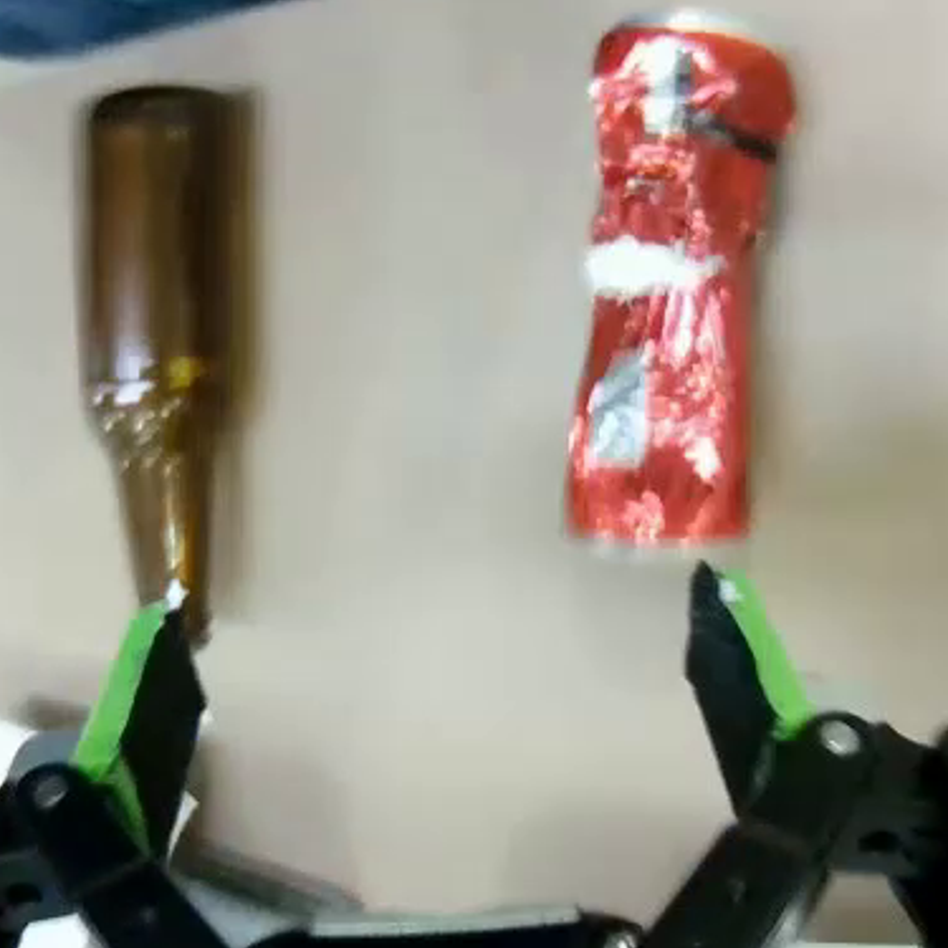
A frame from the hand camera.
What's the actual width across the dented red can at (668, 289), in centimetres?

To fit around the dented red can at (668, 289), the fingers should spread 4.3 centimetres.

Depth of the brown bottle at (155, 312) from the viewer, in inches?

From the lens, the brown bottle at (155, 312) is about 11.6 inches away.

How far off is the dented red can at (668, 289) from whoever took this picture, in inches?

The camera sees the dented red can at (668, 289) at a depth of 8.5 inches.

